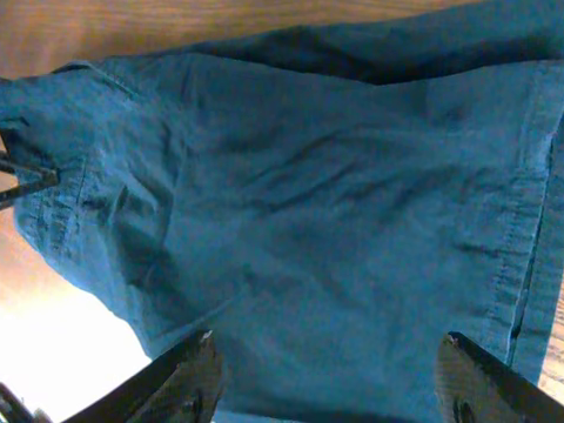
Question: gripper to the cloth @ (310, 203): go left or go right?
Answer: Left.

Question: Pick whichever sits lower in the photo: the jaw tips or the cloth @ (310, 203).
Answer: The jaw tips.

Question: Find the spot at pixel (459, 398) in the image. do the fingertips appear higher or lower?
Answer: Higher.

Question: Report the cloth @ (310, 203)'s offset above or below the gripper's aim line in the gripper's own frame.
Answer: 29 mm down.

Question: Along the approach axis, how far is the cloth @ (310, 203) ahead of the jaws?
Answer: 158 mm.

